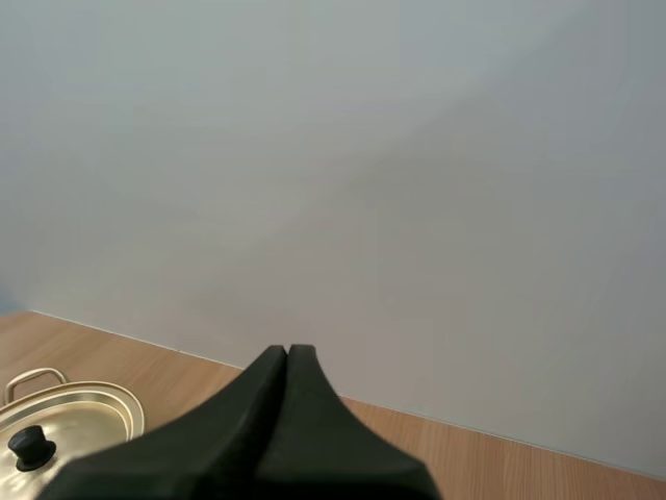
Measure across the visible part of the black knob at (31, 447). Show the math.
Physical size ≈ 3.3 cm
Edges: (22, 429), (40, 465)
Apparent size = √((40 - 22)² + (465 - 429)²) = 40 px
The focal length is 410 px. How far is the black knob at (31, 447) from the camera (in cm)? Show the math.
Depth = focal length × physical size / apparent size = 410 × 3.3 / 40 = 33.8 cm
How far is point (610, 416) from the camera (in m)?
0.364
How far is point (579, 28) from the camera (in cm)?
24.9
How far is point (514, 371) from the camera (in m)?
0.379
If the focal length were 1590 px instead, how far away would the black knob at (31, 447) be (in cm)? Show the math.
Depth = focal length × physical size / apparent size = 1590 × 3.3 / 40 = 131.2 cm
